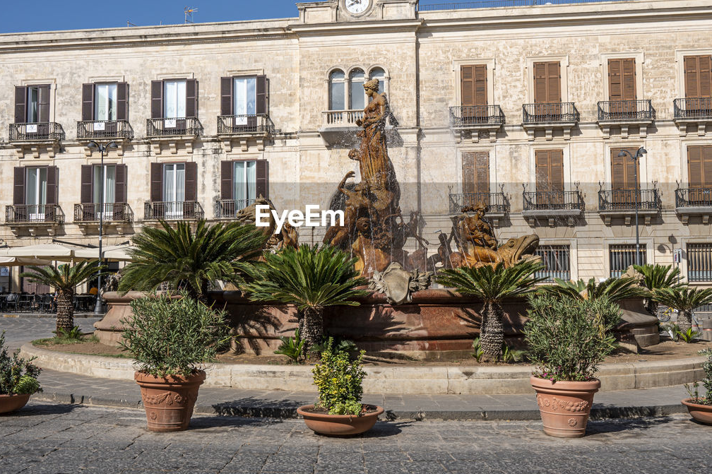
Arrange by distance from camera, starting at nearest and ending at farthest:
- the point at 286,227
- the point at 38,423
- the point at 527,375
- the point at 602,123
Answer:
the point at 38,423
the point at 527,375
the point at 286,227
the point at 602,123

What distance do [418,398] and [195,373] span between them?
3086 millimetres

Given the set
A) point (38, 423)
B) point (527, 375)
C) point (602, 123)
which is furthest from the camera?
point (602, 123)

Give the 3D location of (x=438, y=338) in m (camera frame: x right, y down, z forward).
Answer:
(1.26, 1.54, 10.70)

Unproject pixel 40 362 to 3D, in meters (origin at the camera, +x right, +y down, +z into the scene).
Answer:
(-5.36, 2.12, 12.18)

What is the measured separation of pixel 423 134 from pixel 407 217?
51.1ft

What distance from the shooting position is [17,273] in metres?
34.1

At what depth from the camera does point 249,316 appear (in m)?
11.3

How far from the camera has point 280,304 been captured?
11109mm

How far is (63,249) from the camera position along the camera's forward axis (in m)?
27.7

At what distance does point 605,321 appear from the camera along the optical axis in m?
10.4

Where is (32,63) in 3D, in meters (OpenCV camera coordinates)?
(-15.94, -8.53, 34.78)

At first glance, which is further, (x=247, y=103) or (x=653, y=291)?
(x=247, y=103)

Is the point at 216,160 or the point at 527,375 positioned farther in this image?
the point at 216,160

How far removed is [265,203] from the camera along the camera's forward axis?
45.3 ft

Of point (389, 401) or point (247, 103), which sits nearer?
point (389, 401)

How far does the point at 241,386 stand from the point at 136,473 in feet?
12.7

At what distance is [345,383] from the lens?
718 cm

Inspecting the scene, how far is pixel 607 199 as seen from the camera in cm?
3028

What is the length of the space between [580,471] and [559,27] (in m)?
28.5

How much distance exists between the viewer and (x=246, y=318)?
1129 centimetres

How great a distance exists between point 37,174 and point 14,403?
95.3 feet

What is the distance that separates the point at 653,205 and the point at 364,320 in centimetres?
2317
